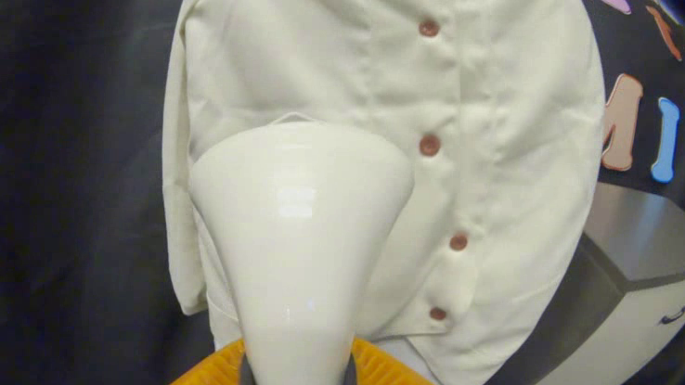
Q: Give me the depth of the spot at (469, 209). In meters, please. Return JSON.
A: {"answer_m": 0.200}
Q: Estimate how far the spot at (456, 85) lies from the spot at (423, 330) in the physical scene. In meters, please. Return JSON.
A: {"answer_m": 0.231}
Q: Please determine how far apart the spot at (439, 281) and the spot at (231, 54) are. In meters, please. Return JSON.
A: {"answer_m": 0.252}
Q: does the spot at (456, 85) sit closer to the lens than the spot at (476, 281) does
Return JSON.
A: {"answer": true}
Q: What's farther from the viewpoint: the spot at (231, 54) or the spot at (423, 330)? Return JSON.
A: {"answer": "spot at (423, 330)"}
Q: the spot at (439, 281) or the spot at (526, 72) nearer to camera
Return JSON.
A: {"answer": "spot at (526, 72)"}
